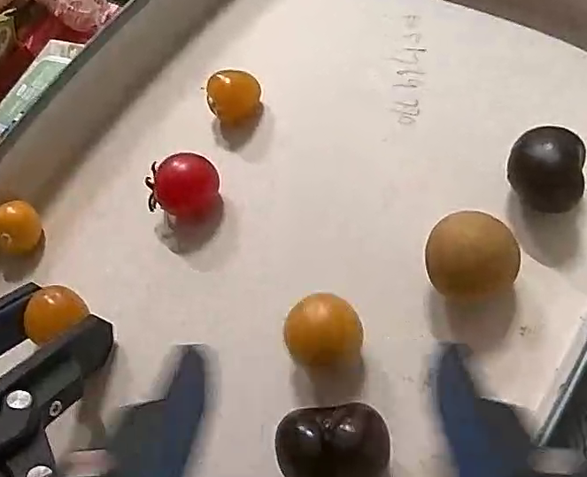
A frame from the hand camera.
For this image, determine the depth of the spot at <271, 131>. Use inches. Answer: 7.9 inches.
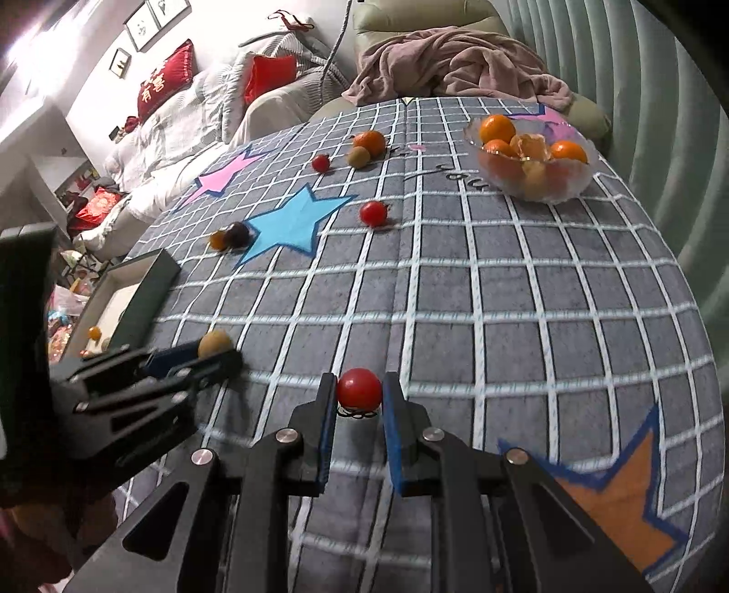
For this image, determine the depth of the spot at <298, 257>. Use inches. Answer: 8.8 inches.
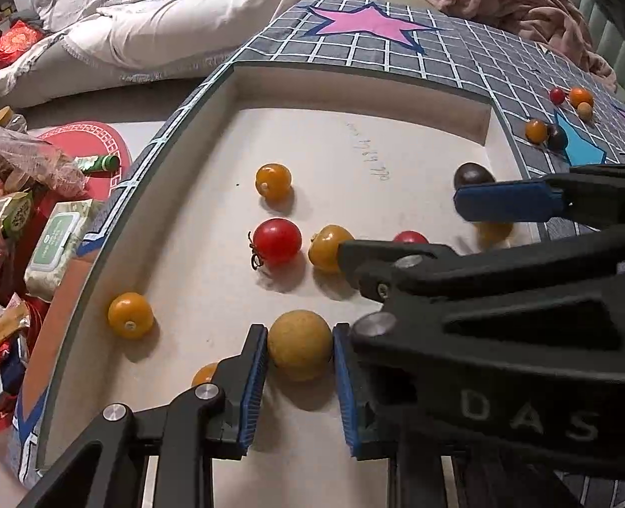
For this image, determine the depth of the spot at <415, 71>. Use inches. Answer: 10.6 inches.
